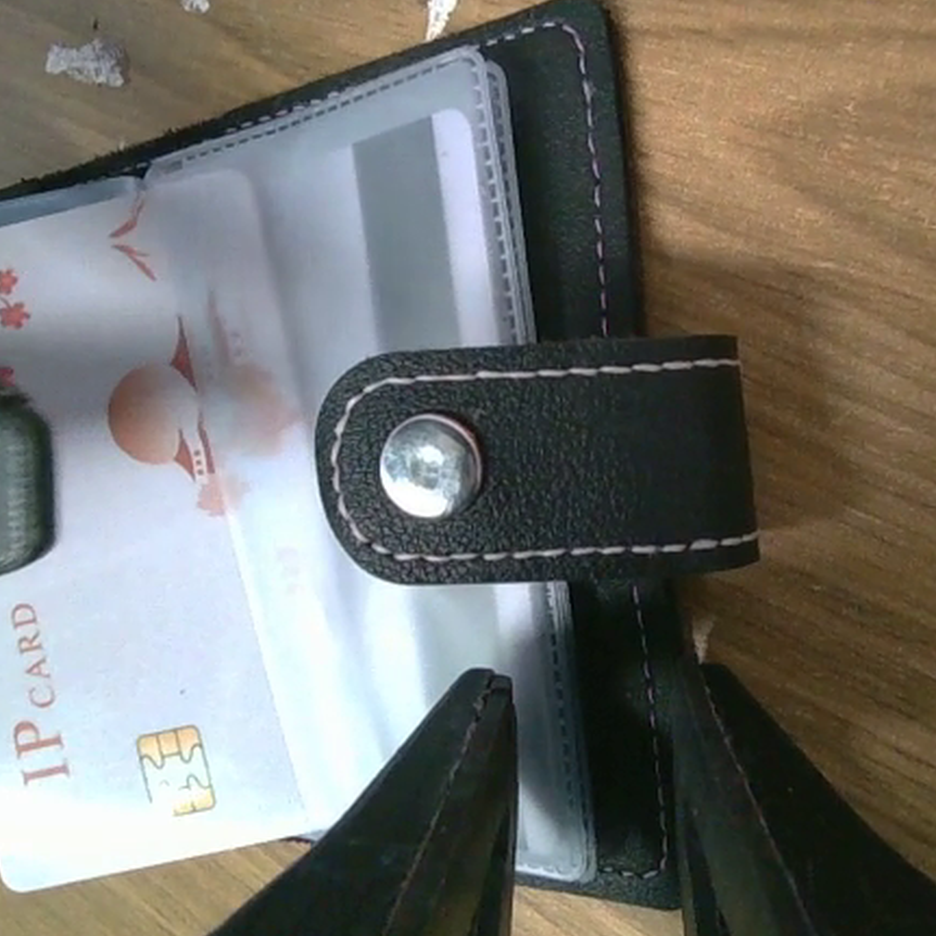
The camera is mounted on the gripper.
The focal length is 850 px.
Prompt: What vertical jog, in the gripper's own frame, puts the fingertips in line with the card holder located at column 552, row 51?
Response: Move the gripper 67 mm up.

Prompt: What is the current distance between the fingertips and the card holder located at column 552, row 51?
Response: I'd put it at 75 mm.

